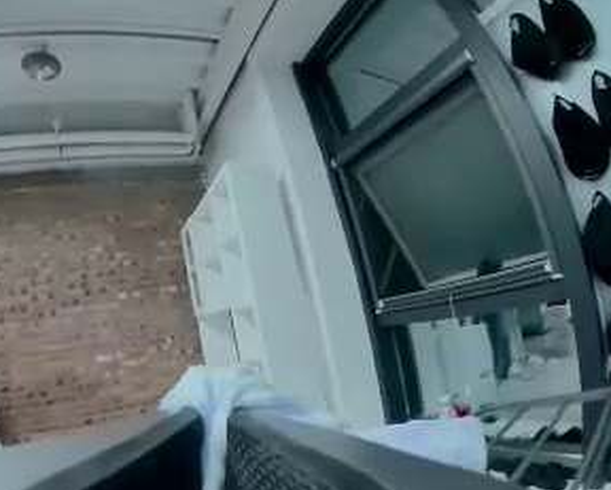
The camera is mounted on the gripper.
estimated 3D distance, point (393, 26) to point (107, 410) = 9.4 feet
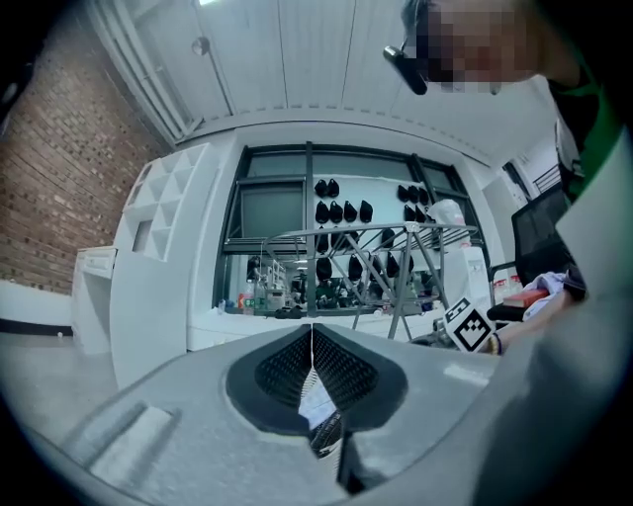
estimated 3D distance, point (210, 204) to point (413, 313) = 6.8 feet
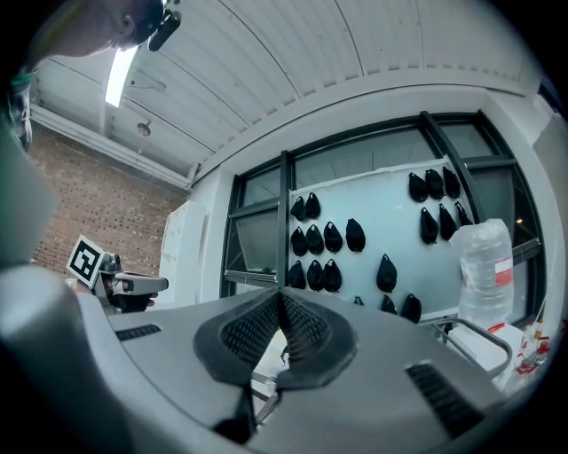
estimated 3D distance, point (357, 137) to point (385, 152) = 1.2 feet
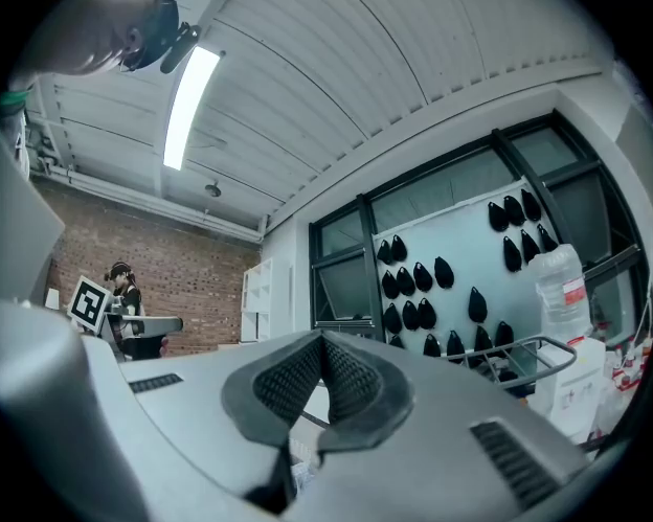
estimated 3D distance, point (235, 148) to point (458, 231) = 8.0 feet
